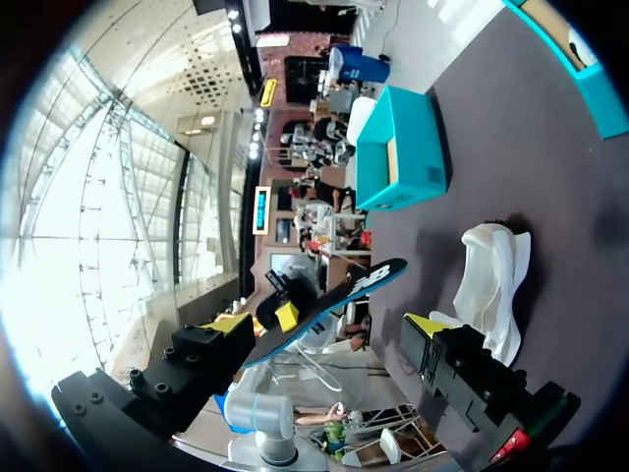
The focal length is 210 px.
1. Check: the held insole near (x=323, y=301) nearer than 0.2 m to camera? Reply YES or NO.
NO
2. Guess how far the spot at pixel (x=267, y=164) is from the lens. Report lengths in metres.
6.93
3. Could you tell me how far apart the shoe near (x=491, y=284) and the held insole near (x=323, y=301) really are in metres?
0.29
4. Quick check: how far is the spot at pixel (x=267, y=164) from the spot at pixel (x=215, y=130) in metres?
2.35
5. Depth check: which is nearer the camera, the shoe near (x=491, y=284) or the spot at pixel (x=215, y=130)?
shoe near (x=491, y=284)
6. Hey, which is nearer the camera, the spot at pixel (x=150, y=263) or the spot at pixel (x=384, y=255)?
spot at pixel (x=384, y=255)
